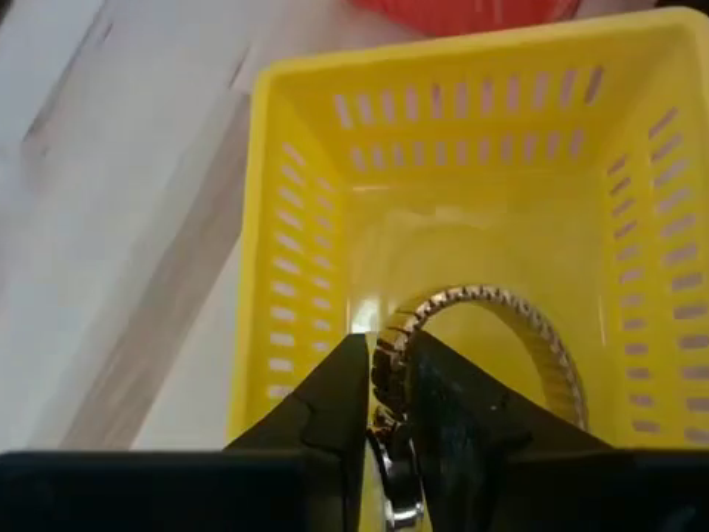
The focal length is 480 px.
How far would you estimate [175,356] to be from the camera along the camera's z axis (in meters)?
0.183

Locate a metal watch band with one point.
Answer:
(520, 328)

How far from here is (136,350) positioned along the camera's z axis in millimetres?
187

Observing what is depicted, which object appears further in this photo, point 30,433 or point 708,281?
point 30,433

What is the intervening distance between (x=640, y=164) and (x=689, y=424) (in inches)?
2.74

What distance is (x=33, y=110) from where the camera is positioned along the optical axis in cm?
22.9

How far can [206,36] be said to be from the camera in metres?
0.216

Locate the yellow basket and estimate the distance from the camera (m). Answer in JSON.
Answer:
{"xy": [297, 207], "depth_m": 0.144}

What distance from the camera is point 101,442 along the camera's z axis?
181 mm

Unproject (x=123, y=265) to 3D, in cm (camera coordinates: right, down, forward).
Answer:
(-9.7, 0.0, 19.8)

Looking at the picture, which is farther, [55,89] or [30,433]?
[55,89]

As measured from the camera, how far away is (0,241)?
21.5 centimetres

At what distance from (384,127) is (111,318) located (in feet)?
0.441

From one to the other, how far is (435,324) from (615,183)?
0.071 m

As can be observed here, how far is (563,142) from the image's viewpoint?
0.493 ft

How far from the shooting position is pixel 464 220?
0.167 m

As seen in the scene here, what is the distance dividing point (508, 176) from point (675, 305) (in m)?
0.068

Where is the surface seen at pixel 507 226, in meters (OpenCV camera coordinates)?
(0.052, -0.013, 0.164)
